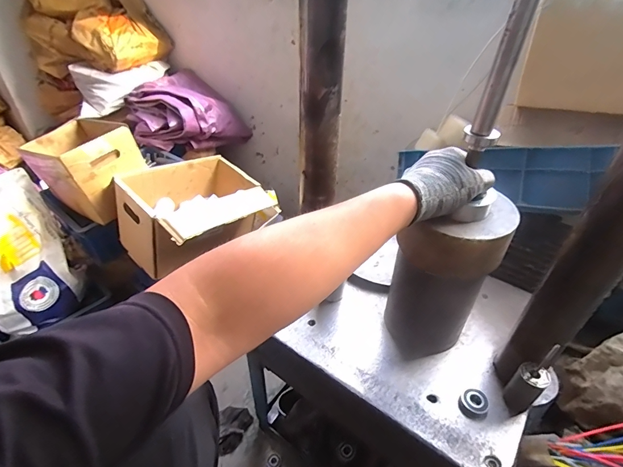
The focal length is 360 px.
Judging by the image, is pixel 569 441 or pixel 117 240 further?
pixel 117 240

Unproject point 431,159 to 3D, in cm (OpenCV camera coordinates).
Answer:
(14.9, -9.2, 44.6)

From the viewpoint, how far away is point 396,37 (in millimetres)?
987

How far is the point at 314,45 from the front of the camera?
0.477m

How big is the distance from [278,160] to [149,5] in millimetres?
778

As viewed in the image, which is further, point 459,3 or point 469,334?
point 459,3

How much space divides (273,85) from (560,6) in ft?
3.105

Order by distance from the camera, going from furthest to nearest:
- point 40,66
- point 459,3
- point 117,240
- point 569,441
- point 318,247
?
point 40,66 → point 117,240 → point 459,3 → point 569,441 → point 318,247

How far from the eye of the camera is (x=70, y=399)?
0.696 feet

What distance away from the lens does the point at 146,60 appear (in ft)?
4.658

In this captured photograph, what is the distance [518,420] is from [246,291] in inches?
18.18

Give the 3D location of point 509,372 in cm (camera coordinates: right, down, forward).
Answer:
(29.5, 20.7, 53.6)

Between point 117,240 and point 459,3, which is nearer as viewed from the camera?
point 459,3

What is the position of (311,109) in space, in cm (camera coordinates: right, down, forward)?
(0.0, -18.4, 53.1)

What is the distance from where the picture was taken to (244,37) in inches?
52.15

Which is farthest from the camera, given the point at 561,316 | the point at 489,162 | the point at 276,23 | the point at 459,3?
the point at 276,23

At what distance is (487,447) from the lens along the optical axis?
1.589 ft

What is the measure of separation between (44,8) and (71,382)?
5.472ft

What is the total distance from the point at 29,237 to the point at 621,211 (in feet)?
3.925

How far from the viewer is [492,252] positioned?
0.454 metres

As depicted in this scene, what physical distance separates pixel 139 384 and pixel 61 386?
46mm

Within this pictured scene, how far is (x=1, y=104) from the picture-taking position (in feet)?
5.309

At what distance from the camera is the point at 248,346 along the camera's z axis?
0.338 meters
